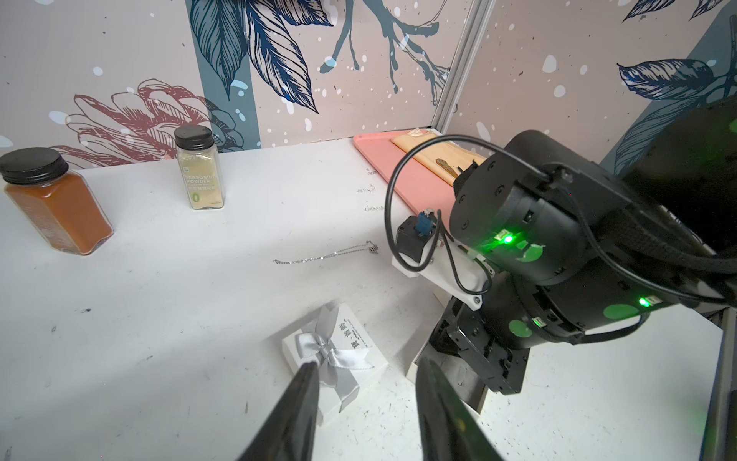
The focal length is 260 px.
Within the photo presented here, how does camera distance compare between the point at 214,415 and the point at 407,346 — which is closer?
the point at 214,415

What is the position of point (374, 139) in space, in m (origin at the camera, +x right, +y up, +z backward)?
(0.020, 0.204, -0.659)

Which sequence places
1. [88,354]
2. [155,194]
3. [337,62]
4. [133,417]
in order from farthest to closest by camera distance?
[337,62] > [155,194] > [88,354] > [133,417]

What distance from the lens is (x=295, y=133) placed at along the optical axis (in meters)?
0.603

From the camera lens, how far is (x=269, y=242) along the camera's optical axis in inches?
14.59

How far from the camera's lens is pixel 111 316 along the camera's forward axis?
26.3 centimetres

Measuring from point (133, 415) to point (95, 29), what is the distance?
17.77 inches

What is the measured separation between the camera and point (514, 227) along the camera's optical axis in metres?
0.132

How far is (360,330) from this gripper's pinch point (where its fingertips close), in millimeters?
180

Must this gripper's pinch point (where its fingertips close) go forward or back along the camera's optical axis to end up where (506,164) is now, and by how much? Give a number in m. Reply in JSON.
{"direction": "forward", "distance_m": 0.050}

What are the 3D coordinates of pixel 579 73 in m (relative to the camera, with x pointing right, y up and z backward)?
(0.456, 0.305, -0.552)

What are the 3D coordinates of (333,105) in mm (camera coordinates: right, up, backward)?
(-80, 270, -620)

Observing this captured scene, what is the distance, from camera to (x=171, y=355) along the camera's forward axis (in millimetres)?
250

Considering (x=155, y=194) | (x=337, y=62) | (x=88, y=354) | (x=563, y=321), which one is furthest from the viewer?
(x=337, y=62)

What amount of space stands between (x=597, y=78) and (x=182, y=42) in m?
0.776

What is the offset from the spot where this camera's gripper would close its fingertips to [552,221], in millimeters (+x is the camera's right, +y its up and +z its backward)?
(94, 52, -36)

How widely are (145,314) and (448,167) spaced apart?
59.7 cm

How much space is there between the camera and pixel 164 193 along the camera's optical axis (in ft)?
1.296

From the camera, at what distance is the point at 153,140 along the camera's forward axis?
0.452 metres

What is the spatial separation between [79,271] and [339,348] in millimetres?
304

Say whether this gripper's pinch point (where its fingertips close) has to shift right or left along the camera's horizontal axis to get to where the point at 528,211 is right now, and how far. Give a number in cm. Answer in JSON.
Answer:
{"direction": "right", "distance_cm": 8.2}

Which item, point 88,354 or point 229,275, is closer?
point 88,354

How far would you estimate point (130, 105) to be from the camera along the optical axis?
0.410 m

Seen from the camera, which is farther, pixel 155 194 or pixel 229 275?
pixel 155 194

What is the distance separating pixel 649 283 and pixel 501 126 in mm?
688

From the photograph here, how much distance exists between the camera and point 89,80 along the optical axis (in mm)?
370

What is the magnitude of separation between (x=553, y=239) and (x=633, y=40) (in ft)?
2.034
